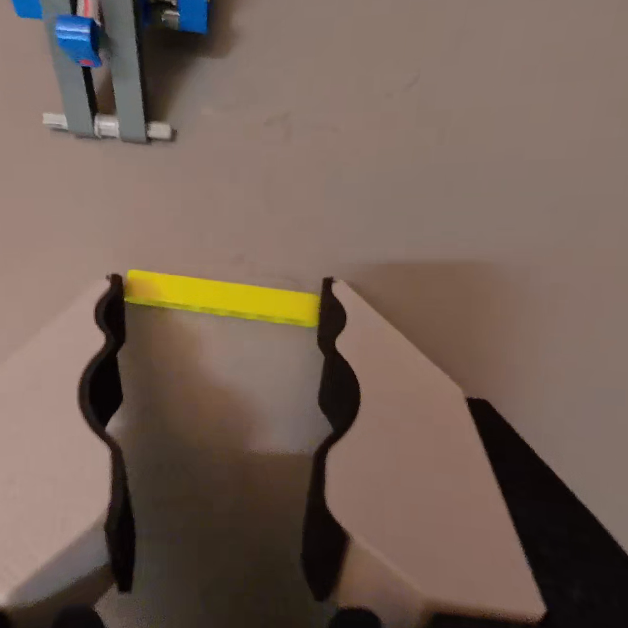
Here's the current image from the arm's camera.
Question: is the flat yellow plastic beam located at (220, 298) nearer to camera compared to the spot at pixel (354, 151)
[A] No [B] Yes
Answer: B

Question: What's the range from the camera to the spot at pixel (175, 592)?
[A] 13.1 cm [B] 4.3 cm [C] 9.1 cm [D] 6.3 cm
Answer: A

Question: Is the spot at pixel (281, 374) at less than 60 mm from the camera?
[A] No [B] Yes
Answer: A

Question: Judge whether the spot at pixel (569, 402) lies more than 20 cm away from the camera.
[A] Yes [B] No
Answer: B

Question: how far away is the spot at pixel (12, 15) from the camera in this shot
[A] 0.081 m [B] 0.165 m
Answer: B

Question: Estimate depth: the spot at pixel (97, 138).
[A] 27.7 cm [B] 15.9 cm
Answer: B

